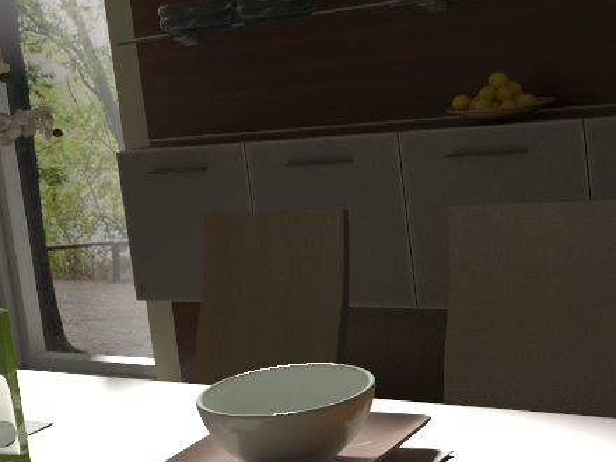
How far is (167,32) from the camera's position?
447 cm

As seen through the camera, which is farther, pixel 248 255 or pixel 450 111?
pixel 450 111

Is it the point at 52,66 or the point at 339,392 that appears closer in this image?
the point at 339,392

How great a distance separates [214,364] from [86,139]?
9.98 feet

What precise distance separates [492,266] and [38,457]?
0.86 metres

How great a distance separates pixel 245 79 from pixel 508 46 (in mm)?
1085

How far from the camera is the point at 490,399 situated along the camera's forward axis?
2176 mm

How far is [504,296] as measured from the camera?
2.19 m

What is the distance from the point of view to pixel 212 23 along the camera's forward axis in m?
4.37

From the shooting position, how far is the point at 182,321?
5047mm

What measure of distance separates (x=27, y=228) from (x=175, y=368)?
3.60 feet

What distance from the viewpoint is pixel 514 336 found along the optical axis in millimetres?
2164

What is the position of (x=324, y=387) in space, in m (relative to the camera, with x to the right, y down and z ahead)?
(0.02, 0.21, 1.70)

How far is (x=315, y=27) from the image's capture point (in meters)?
4.41

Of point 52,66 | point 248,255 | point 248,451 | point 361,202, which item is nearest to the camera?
point 248,451

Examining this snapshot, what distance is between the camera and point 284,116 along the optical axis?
4.56m

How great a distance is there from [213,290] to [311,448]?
108cm

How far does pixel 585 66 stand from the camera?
386 centimetres

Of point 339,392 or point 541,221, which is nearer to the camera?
point 339,392

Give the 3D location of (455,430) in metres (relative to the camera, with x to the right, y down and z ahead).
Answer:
(0.20, 0.27, 1.71)

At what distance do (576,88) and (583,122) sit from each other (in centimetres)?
38

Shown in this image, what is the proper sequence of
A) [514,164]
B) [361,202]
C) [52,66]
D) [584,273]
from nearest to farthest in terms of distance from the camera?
[584,273]
[514,164]
[361,202]
[52,66]

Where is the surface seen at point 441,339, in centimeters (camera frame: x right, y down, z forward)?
(47, 38, 435)
